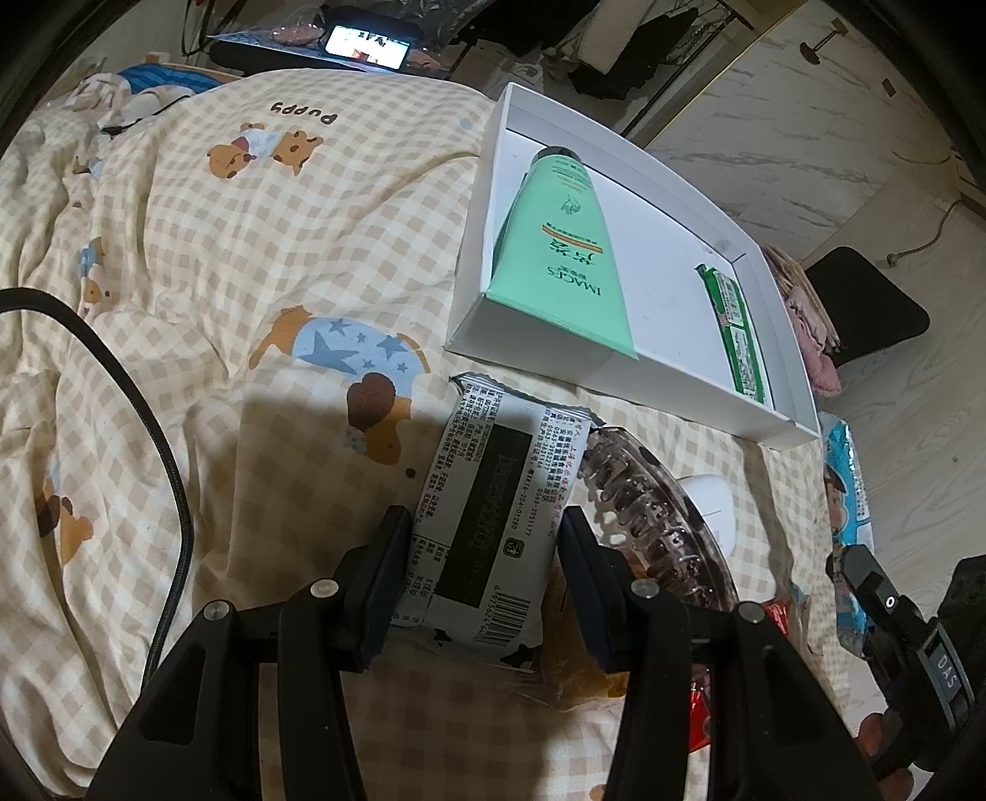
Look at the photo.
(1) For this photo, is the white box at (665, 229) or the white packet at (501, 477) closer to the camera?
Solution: I'd say the white packet.
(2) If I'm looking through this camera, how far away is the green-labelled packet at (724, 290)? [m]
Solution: Somewhere near 0.23 m.
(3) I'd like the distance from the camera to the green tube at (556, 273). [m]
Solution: It's roughly 0.12 m from the lens.
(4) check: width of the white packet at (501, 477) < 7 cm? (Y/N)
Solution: Y.
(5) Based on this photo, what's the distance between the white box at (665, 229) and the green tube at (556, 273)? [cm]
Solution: roughly 20 cm
